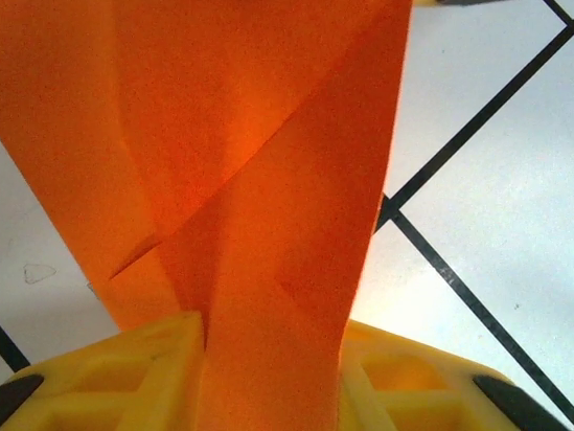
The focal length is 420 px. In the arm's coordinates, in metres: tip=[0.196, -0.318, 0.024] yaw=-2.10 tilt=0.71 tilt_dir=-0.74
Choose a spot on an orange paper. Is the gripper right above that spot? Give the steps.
Orange paper: at (252, 138)
Going straight down, the gripper lands at: (256, 333)
Gap right in the picture: about -0.002 m
Gap up in the picture: about 0.044 m
Picture right, in the arm's axes = (cos(yaw), sin(yaw)) = (cos(-2.10), sin(-2.10)) = (-0.505, -0.863)
Picture up, in the arm's axes = (-sin(yaw), cos(yaw)) = (0.863, -0.505)
Move = gap right * picture right + gap up * picture up = -0.002 * (-0.505, -0.863) + 0.044 * (0.863, -0.505) = (0.039, -0.020) m
New position = tip + move = (0.196, -0.318) + (0.039, -0.020) = (0.235, -0.338) m
Length of the move = sqrt(0.039^2 + (-0.020)^2) = 0.044 m
Lined up (within 0.02 m)? 0.044 >= 0.02, so no
